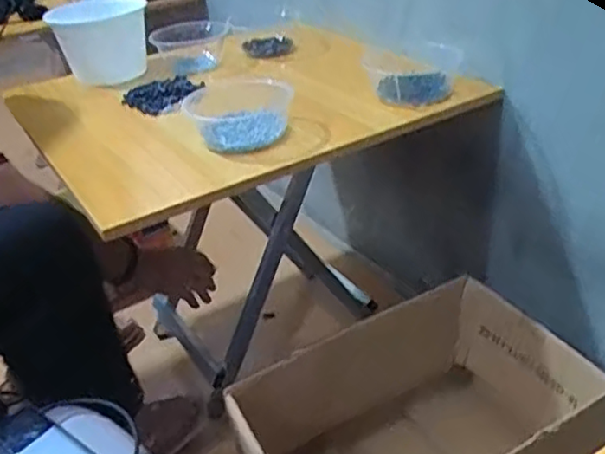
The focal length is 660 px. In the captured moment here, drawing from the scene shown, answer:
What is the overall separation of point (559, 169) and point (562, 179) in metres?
0.01

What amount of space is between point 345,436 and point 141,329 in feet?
1.76

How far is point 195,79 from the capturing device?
1.06 m

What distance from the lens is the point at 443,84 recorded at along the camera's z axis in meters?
0.93

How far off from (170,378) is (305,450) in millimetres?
385

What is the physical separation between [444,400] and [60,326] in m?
0.62

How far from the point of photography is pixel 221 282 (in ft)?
5.07

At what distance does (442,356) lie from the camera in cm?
100.2

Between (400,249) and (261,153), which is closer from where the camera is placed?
(261,153)

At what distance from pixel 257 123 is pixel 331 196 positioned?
689mm

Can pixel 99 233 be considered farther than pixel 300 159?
No

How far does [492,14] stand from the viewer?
0.86 meters

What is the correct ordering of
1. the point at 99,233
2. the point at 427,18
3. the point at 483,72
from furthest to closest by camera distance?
the point at 427,18
the point at 483,72
the point at 99,233

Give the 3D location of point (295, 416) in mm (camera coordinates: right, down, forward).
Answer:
(-9, 258, 905)

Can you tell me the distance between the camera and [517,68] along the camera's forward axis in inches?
33.80

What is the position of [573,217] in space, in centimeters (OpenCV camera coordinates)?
(36.3, -1.3, 87.7)

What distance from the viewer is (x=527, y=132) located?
2.919 feet

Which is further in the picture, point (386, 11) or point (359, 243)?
point (359, 243)

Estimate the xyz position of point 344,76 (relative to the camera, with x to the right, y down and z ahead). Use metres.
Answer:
(0.074, -0.266, 1.171)

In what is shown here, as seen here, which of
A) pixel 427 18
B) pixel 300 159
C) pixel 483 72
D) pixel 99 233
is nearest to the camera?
pixel 99 233

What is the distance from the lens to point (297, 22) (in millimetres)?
1172

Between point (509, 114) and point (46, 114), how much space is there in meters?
0.74

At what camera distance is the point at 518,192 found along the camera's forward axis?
970 mm
